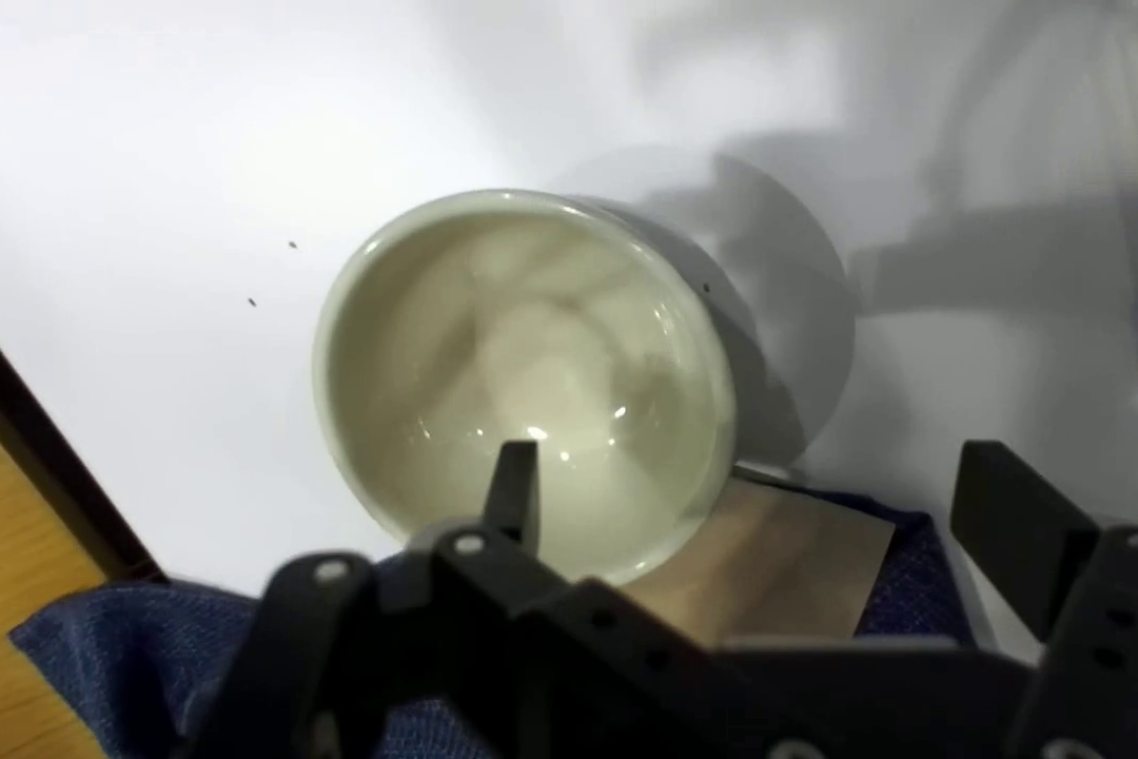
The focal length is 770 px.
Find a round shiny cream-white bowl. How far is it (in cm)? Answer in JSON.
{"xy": [541, 359], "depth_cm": 26.9}
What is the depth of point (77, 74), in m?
0.277
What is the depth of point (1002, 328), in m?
0.254
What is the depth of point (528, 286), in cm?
25.5
